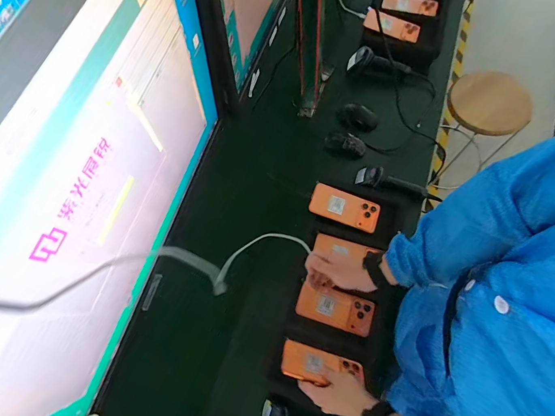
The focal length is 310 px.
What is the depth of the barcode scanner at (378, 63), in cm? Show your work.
Edge pixels: (346, 67), (411, 69)
Actual span across the view ≈ 19.0 cm
Span in pixels = √((411 − 346)² + (69 − 67)²) = 65 px
Depth = focal length × actual span ÷ span in pixels = 310 × 19.0 ÷ 65 = 90.6 cm
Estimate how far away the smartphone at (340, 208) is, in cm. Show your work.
Edge pixels: (311, 196), (378, 219)
Actual span across the view ≈ 17.0 cm
Span in pixels = √((378 − 311)² + (219 − 196)²) = 71 px
Depth = focal length × actual span ÷ span in pixels = 310 × 17.0 ÷ 71 = 74.2 cm
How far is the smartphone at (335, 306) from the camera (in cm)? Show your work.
Edge pixels: (297, 296), (372, 321)
Actual span across the view ≈ 17.3 cm
Span in pixels = √((372 − 297)² + (321 − 296)²) = 79 px
Depth = focal length × actual span ÷ span in pixels = 310 × 17.3 ÷ 79 = 67.9 cm
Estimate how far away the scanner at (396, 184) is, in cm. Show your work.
Edge pixels: (354, 179), (442, 200)
Actual span across the view ≈ 22.6 cm
Span in pixels = √((442 − 354)² + (200 − 179)²) = 90 px
Depth = focal length × actual span ÷ span in pixels = 310 × 22.6 ÷ 90 = 77.8 cm
